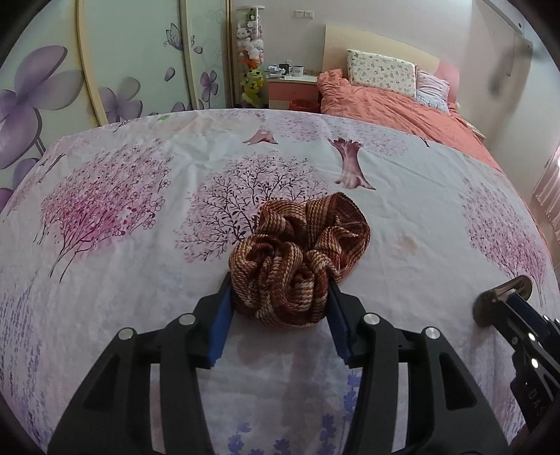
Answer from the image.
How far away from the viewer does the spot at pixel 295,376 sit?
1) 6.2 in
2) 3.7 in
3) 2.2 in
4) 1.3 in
2) 3.7 in
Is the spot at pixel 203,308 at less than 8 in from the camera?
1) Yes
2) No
1) Yes
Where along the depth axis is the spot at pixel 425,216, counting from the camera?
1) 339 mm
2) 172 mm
2) 172 mm
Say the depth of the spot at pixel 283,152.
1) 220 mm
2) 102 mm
1) 220 mm
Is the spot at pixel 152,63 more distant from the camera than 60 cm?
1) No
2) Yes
2) Yes
